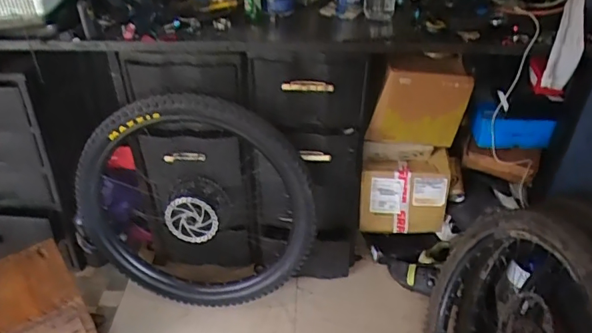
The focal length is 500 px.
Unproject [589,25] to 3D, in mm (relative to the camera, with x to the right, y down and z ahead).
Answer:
(700, -336, 1183)

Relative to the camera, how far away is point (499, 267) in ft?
4.858

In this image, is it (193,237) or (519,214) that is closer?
(519,214)

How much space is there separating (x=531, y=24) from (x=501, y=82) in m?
0.171

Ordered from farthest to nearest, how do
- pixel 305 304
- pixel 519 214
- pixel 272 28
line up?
pixel 305 304 → pixel 272 28 → pixel 519 214

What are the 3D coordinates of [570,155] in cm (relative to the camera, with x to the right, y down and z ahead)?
(68.2, -2.7, 123.3)

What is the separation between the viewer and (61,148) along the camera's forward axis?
151.7 cm

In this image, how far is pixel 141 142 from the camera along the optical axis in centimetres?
141.0

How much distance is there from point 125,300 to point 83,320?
1.261 feet

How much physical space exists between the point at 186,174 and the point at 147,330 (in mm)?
528

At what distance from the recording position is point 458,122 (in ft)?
4.906

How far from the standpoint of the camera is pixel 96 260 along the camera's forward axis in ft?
5.620

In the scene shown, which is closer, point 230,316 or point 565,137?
point 565,137

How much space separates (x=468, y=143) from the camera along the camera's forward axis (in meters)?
1.456

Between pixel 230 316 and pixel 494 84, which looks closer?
pixel 494 84

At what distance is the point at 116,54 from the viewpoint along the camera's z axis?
1.309 metres

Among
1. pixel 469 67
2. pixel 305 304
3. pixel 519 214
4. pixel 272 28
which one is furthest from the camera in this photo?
pixel 305 304

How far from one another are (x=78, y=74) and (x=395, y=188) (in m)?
1.175

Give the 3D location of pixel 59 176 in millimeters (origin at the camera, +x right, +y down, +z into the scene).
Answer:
(-748, 30, 1565)

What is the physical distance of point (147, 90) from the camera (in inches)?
54.02

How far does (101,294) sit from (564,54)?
153.3cm

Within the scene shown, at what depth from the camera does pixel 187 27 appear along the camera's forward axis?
1365 mm

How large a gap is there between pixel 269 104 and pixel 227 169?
0.236 metres
